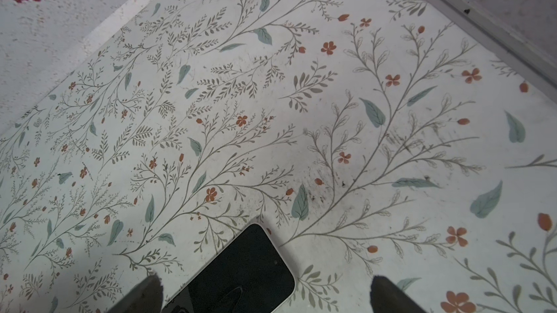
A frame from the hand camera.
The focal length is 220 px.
Operator: How far is the phone located at 244,284 from where the fingertips are? (Unit: m)
Robot: 0.136
